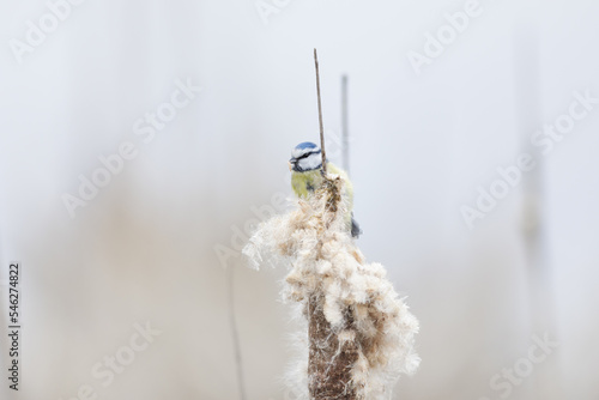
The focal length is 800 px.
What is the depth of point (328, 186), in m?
0.60
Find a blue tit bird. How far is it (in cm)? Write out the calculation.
Location: (314, 177)
Opposite edges: (292, 150), (361, 232)
Size in the image = √((361 - 292)² + (232 - 150)²) = 107 px
Real size ≈ 9.0 cm
Distance from the camera = focal length × real size / size in the image = 800 × 9.0 / 107 = 67.3 cm
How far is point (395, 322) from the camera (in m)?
0.58
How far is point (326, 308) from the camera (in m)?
0.56
